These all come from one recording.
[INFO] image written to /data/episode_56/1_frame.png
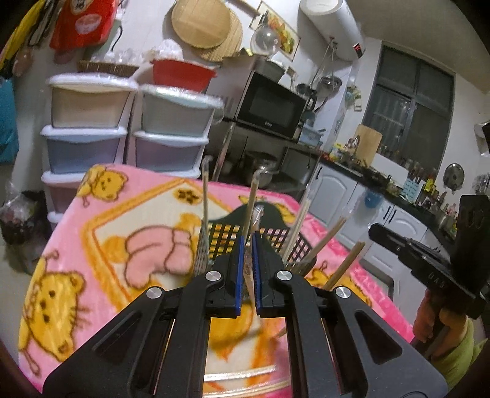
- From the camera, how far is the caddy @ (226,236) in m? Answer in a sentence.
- The caddy @ (226,236) has a depth from the camera of 0.288 m.
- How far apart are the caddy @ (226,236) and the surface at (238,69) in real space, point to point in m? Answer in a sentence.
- The caddy @ (226,236) and the surface at (238,69) are 0.849 m apart.
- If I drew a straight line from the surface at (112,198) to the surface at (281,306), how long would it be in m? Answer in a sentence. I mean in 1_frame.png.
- The distance of the surface at (112,198) from the surface at (281,306) is about 0.483 m.
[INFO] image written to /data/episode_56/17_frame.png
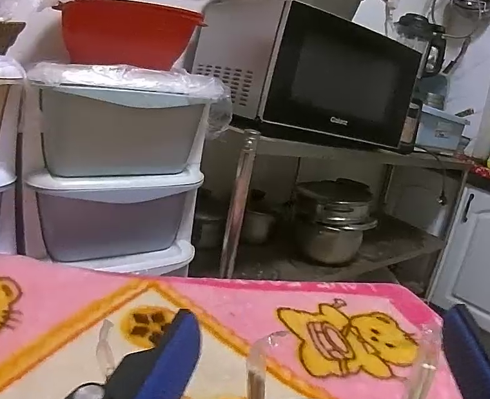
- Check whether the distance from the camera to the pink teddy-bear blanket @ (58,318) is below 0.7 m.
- Yes.
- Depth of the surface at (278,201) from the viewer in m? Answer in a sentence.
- From the lens, the surface at (278,201) is about 1.347 m away.
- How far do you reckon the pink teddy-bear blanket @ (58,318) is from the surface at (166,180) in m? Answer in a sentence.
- The distance separating the pink teddy-bear blanket @ (58,318) and the surface at (166,180) is roughly 0.322 m.
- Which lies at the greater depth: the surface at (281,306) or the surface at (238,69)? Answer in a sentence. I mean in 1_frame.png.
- Depth comparison of the surface at (281,306) and the surface at (238,69): the farther is the surface at (238,69).
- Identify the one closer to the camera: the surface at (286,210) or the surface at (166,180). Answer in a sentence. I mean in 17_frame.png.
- Between the surface at (286,210) and the surface at (166,180), the one closer to the camera is the surface at (166,180).
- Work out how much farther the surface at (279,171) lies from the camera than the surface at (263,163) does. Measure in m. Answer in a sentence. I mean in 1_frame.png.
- The depth gap between the surface at (263,163) and the farther surface at (279,171) is 0.755 m.
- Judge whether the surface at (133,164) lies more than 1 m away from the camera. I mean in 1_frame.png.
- No.
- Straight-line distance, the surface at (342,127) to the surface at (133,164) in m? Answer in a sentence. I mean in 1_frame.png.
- The real-world distance between the surface at (342,127) and the surface at (133,164) is approximately 2.210 m.
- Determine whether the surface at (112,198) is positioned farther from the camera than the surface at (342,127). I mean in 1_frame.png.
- No.
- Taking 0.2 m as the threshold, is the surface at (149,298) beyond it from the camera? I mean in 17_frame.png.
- Yes.
